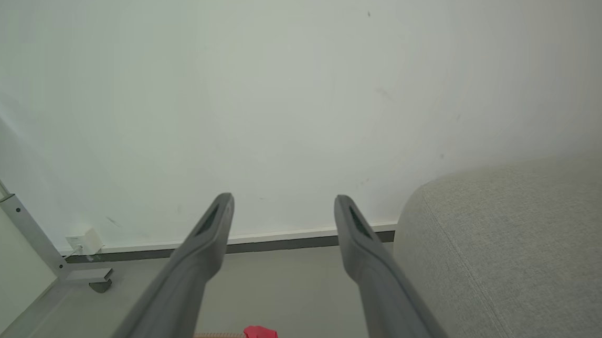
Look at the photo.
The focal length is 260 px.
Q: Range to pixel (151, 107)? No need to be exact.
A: 64 centimeters
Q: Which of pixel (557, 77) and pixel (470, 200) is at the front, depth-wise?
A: pixel (470, 200)
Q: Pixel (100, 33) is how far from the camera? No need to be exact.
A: 57 centimeters
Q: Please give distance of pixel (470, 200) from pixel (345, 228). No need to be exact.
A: 33 centimeters
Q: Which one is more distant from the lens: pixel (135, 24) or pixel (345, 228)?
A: pixel (135, 24)
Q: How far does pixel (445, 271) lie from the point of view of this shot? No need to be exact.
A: 30 centimeters
